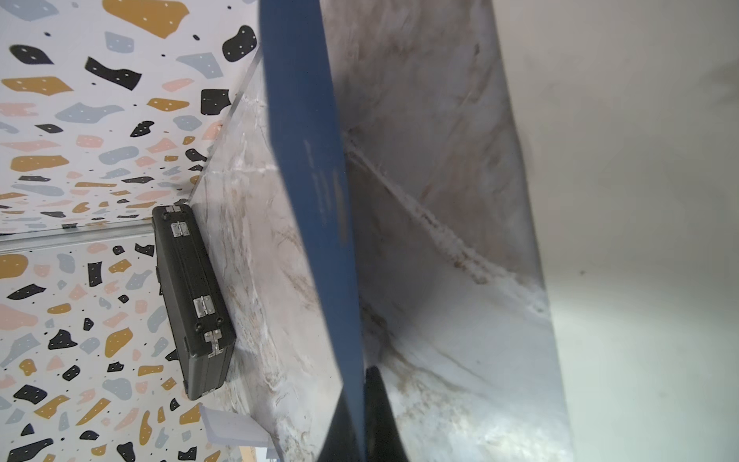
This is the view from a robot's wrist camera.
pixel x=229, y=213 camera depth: 360mm
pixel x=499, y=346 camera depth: 113mm
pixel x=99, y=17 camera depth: 204mm
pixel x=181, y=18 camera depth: 224mm
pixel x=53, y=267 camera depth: 581mm
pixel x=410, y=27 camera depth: 124mm
